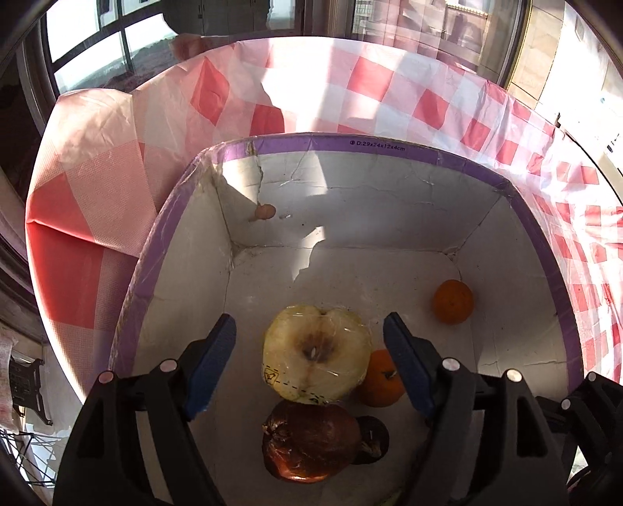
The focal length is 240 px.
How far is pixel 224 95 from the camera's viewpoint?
193mm

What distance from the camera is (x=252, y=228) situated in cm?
20.9

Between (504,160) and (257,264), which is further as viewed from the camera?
(504,160)

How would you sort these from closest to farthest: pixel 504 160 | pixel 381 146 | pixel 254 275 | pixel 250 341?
pixel 381 146
pixel 250 341
pixel 254 275
pixel 504 160

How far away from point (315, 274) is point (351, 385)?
11.4cm

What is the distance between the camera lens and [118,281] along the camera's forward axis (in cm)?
8.8

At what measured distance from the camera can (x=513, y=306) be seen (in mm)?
145

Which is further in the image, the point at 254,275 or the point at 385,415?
the point at 254,275

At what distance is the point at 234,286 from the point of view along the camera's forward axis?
0.210 m

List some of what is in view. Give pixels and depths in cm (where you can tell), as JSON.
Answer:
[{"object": "dark red fruit", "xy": [308, 448], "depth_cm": 10.1}, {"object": "wrapped half apple", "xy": [315, 352]}]

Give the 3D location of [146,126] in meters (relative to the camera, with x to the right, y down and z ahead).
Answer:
(-0.091, -0.072, 0.096)

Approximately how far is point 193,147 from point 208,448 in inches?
9.51

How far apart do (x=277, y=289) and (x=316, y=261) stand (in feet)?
0.150

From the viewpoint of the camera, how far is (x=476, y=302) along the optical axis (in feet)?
0.640

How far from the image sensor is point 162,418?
4.7 centimetres

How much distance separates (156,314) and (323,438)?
11.1cm

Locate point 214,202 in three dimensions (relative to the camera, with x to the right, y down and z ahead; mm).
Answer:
(-70, -39, 162)

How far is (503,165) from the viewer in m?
0.352
